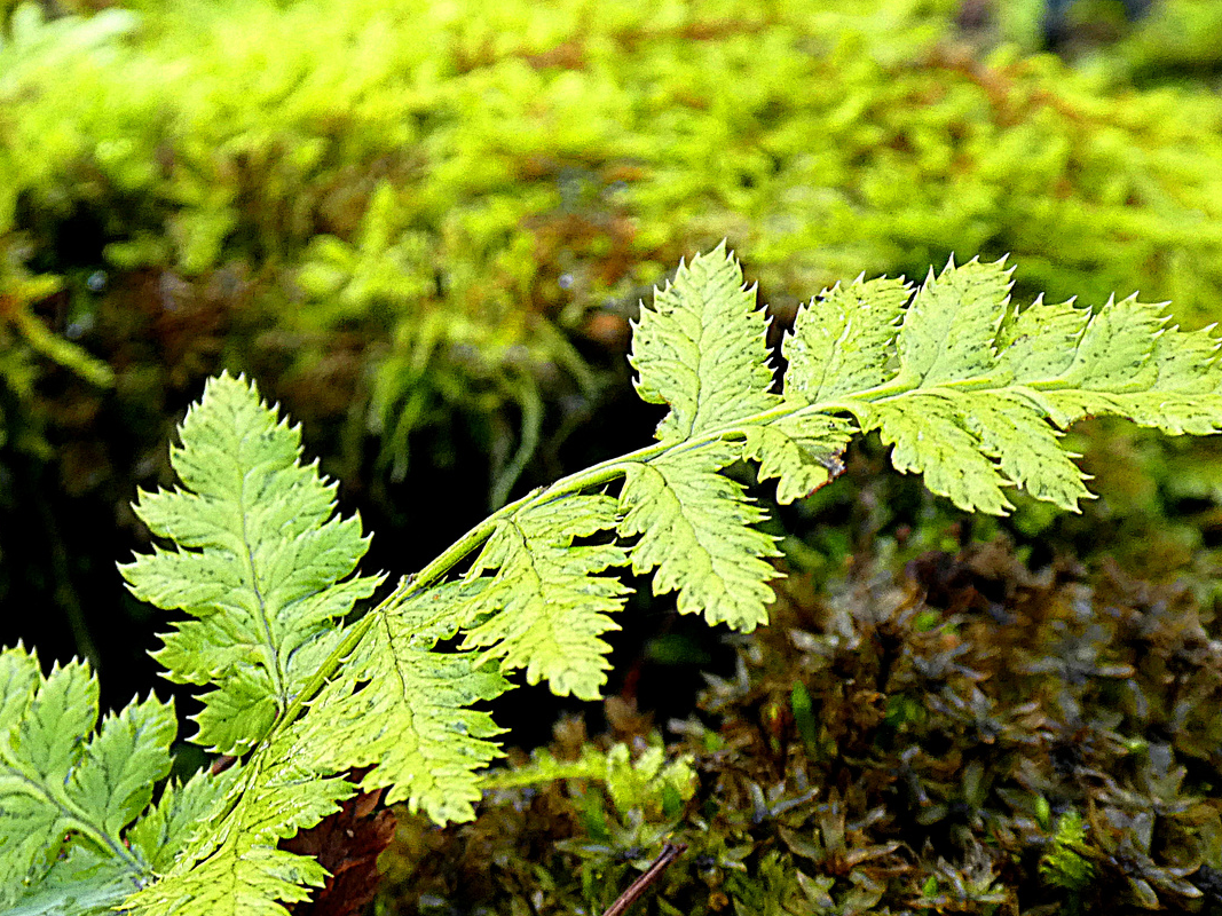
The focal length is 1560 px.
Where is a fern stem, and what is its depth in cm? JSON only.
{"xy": [498, 520], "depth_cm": 14.4}
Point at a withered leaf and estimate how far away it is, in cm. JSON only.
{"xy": [343, 865], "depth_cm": 14.9}
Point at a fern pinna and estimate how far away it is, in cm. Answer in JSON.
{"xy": [412, 653], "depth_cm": 13.9}
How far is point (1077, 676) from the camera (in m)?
0.18
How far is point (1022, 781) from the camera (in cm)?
16.8
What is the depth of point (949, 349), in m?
0.14
